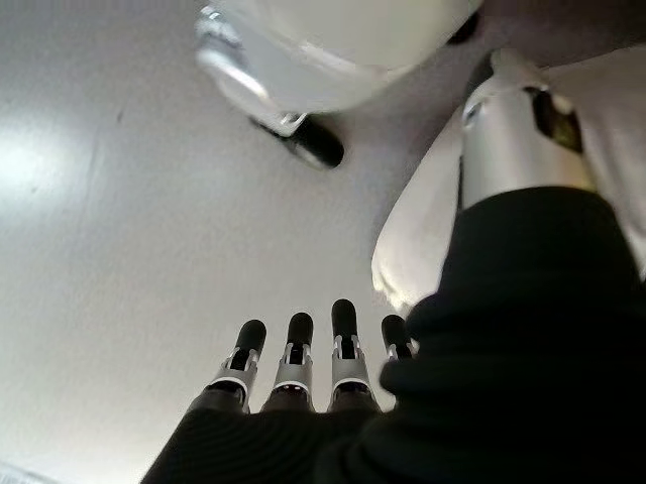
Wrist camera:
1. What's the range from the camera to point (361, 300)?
41.0 cm.
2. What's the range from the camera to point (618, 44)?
36.5 cm.
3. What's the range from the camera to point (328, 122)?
37.3 cm.
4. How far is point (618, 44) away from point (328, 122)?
35.8 cm.
